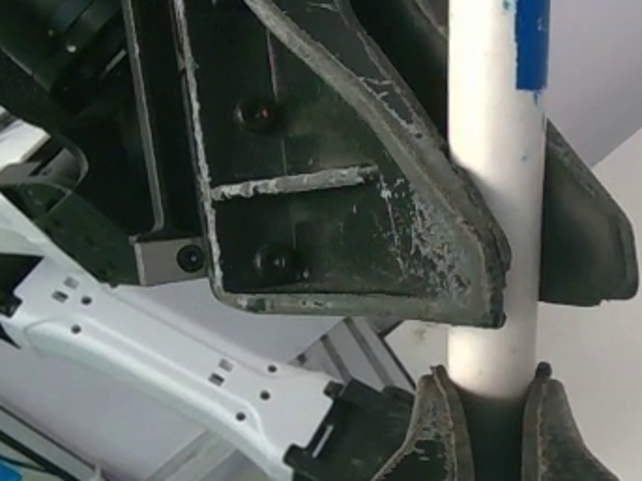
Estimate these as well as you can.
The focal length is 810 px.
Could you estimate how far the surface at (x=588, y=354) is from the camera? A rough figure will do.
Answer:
It's 0.60 m away.
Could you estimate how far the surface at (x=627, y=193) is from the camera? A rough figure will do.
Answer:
It's 0.71 m away.
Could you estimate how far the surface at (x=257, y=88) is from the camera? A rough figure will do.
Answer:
It's 0.17 m away.
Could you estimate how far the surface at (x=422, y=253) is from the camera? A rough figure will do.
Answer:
It's 0.13 m away.
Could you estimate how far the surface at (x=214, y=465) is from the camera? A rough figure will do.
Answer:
It's 0.81 m away.
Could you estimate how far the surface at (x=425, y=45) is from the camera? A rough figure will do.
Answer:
It's 0.15 m away.
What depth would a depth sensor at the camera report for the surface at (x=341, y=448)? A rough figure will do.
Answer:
Around 0.48 m.
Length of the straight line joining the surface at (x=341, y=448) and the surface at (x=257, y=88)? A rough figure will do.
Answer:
Just about 0.34 m.
